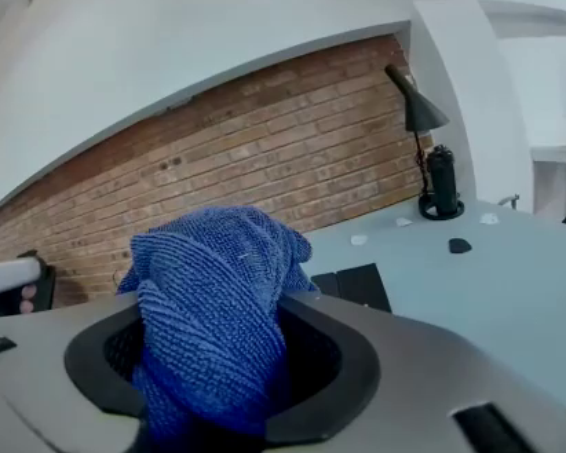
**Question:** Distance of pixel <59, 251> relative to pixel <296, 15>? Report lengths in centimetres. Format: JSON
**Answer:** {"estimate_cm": 180.3}

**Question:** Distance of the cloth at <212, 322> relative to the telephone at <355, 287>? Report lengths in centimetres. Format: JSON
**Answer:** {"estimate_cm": 33.3}

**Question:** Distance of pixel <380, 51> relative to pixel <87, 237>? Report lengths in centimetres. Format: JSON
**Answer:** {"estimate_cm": 172.9}

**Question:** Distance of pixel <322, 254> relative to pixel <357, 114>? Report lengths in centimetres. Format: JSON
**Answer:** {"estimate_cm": 54.0}

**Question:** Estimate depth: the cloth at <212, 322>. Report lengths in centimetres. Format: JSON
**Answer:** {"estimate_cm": 7.2}

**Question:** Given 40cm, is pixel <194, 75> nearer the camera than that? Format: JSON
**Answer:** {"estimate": false}

